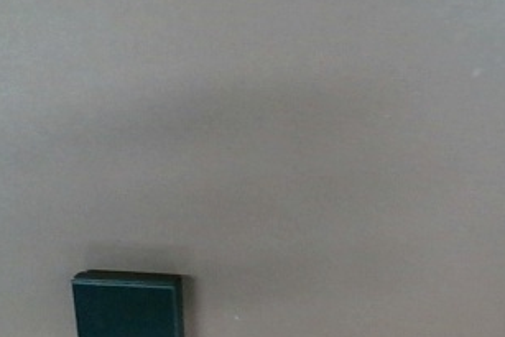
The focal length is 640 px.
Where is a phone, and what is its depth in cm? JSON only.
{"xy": [132, 329], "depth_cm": 43.2}
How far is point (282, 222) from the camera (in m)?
0.41
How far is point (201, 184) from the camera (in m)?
0.41
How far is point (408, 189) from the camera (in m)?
0.40
